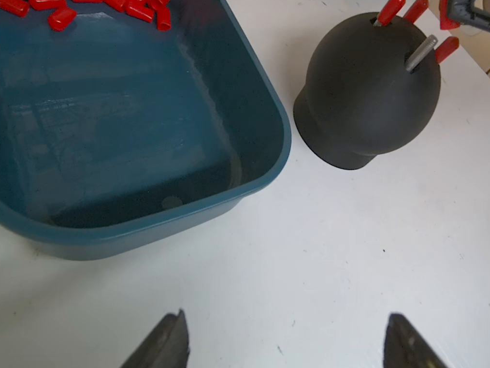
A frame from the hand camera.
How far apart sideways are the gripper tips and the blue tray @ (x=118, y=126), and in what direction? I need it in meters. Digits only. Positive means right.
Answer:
-0.122
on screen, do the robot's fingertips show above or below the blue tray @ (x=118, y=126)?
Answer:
below
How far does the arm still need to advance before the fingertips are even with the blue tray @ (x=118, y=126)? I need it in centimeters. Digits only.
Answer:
15.2
